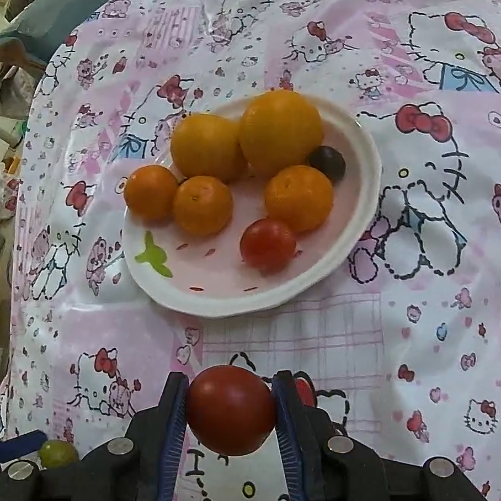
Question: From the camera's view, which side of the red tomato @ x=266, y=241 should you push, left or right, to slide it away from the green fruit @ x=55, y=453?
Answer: left

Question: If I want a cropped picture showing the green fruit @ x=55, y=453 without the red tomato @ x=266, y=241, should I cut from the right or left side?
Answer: right

